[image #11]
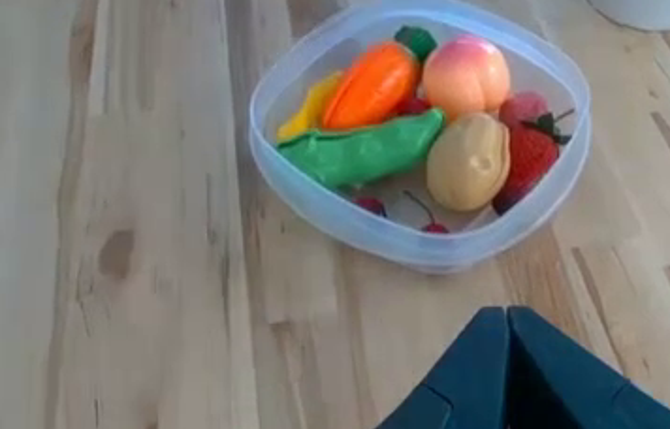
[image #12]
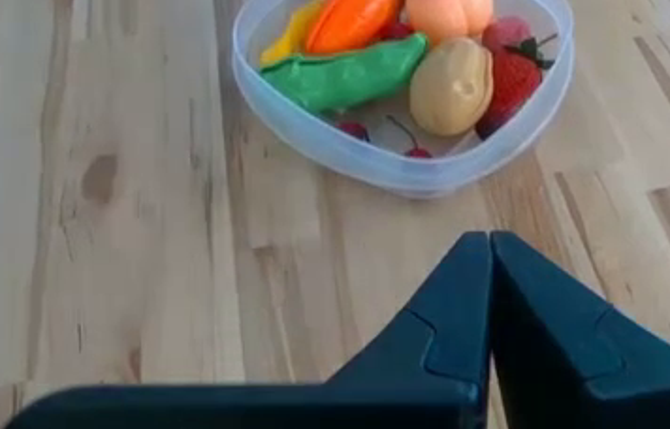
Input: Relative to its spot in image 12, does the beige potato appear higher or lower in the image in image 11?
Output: lower
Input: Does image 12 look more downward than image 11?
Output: yes
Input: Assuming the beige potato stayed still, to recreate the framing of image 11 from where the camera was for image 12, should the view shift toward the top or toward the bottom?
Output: toward the top
